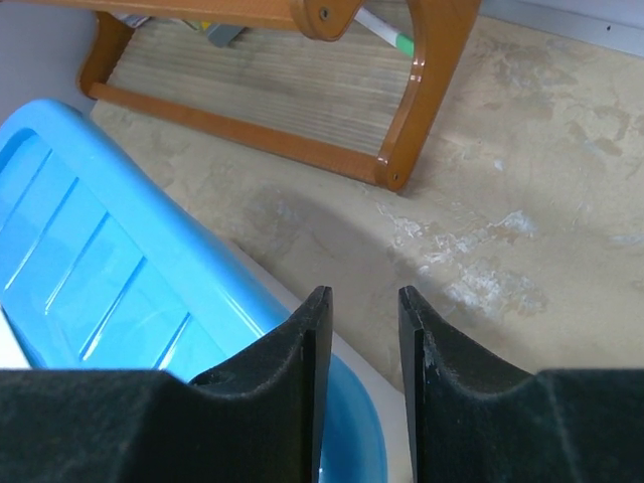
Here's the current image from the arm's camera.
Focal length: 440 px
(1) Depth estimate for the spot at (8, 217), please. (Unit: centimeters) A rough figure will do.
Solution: 28cm.
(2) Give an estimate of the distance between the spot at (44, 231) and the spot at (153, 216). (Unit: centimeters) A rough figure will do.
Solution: 9cm.
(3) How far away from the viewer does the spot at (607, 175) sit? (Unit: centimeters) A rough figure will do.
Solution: 27cm.
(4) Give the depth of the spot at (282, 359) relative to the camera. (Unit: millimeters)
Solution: 84mm.
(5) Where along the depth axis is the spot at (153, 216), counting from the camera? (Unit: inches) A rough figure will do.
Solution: 8in.
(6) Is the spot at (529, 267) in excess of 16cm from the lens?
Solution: Yes.
